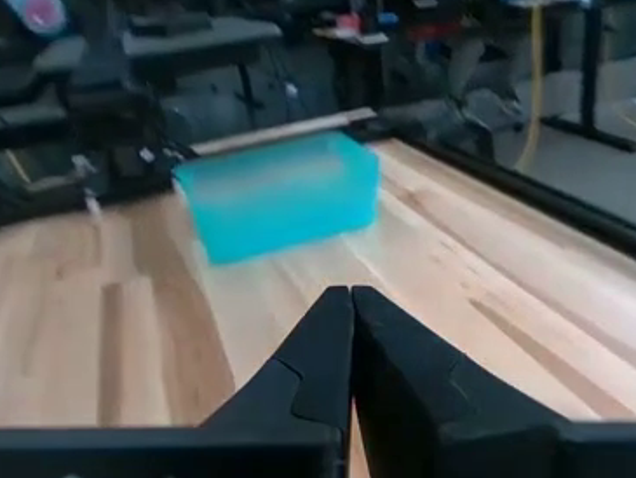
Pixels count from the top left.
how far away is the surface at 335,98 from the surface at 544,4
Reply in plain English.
The distance from the surface at 544,4 to the surface at 335,98 is 4.9 feet.
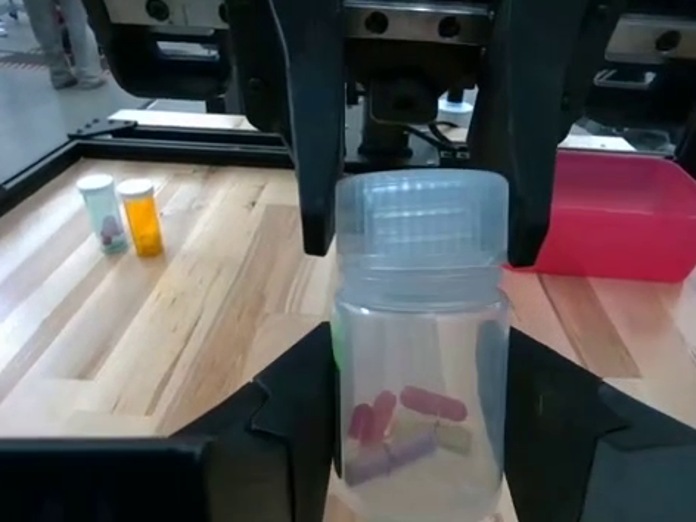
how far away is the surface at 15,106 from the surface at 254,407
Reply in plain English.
The distance from the surface at 254,407 to the surface at 15,106 is 13.7 feet.
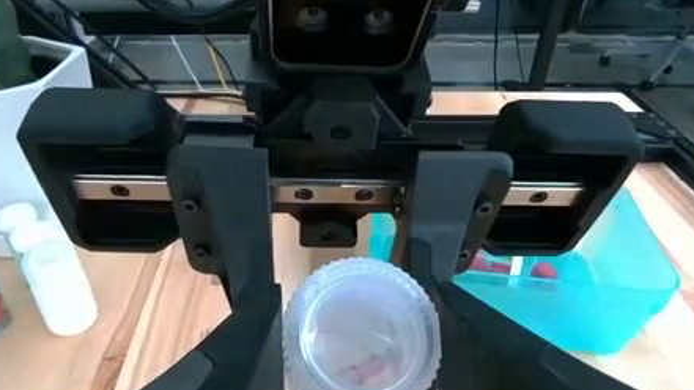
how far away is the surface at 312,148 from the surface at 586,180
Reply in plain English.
The distance from the surface at 586,180 to the surface at 312,148 is 0.3 feet.
